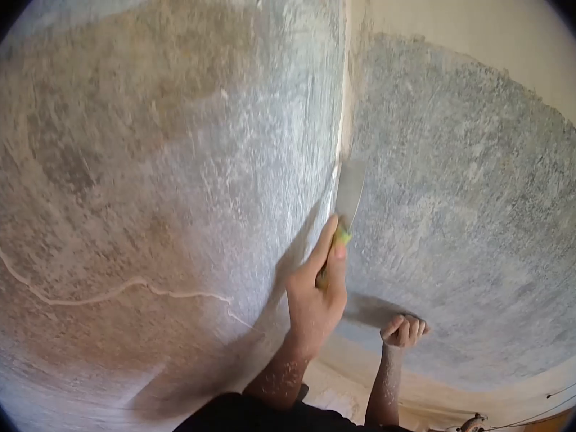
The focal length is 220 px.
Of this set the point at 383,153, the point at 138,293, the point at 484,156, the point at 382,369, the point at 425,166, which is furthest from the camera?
the point at 382,369

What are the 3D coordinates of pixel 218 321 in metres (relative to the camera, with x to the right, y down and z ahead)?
(-0.073, 0.110, 0.206)

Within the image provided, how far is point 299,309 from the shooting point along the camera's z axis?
232 mm

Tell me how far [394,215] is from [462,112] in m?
0.156

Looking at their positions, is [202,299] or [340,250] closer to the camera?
[202,299]

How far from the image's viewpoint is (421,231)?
246 millimetres

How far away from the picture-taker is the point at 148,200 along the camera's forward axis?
0.318ft

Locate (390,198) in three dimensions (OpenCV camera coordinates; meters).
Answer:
(0.125, -0.022, 0.251)

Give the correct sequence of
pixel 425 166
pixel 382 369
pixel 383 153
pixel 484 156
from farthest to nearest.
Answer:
pixel 382 369 > pixel 383 153 > pixel 425 166 > pixel 484 156

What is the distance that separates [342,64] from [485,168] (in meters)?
0.176

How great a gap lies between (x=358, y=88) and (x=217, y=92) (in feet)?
0.510

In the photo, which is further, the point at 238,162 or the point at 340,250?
the point at 340,250

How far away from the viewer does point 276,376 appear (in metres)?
0.265

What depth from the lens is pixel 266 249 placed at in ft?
0.737

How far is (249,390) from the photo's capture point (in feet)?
0.998

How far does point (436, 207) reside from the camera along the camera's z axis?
8.46 inches

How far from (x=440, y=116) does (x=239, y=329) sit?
1.104 ft

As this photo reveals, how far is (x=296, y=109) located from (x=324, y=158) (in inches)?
3.37

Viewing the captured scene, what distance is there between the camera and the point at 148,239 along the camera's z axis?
104 millimetres

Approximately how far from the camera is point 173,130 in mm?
92

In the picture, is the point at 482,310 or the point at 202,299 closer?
the point at 202,299

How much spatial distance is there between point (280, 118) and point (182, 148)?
7.9 centimetres

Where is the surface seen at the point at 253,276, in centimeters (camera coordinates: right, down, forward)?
(-3.6, 6.4, 22.8)
